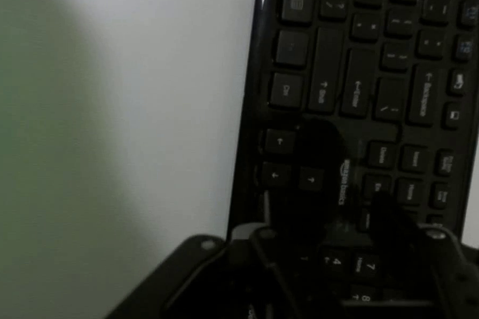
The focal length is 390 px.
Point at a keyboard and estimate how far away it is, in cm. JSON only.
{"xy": [370, 52], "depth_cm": 21.6}
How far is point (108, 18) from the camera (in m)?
0.221
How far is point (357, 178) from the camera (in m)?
0.226
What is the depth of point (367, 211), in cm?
22.5
